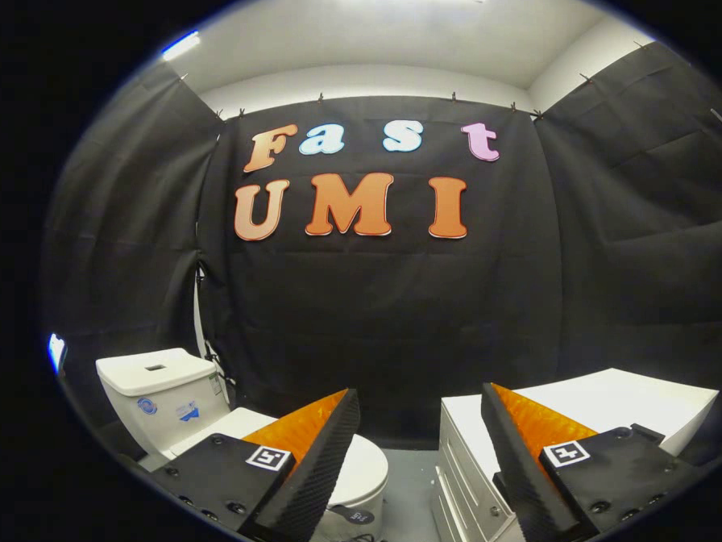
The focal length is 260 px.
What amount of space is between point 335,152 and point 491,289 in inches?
40.85

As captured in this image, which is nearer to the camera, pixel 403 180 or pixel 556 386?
pixel 556 386

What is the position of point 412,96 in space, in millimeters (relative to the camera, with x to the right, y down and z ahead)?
(210, -1130, 1117)

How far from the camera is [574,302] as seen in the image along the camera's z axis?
831mm

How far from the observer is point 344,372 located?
3.586 ft

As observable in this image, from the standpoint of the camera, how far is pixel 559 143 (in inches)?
33.72

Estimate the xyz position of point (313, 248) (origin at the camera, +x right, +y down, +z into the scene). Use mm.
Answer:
(-215, -115, 1134)

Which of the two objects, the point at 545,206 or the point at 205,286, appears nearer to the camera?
the point at 545,206

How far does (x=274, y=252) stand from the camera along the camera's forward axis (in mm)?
1172

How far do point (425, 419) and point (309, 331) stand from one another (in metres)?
0.722

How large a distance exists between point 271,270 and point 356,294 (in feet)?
1.410

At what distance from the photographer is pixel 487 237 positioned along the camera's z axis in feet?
3.301

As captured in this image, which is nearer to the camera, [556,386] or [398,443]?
[556,386]

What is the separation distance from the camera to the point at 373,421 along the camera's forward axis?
3.494 feet

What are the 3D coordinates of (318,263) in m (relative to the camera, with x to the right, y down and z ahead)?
(-0.187, -0.038, 1.127)

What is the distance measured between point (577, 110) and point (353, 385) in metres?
1.865

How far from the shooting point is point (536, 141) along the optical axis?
99.5cm

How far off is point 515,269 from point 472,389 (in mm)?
653

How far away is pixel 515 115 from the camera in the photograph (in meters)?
1.027

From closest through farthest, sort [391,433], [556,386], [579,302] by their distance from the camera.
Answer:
[556,386] < [579,302] < [391,433]

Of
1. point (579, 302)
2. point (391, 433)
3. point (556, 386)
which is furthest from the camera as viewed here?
point (391, 433)

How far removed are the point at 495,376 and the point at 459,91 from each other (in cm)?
184.5

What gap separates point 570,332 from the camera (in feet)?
2.750
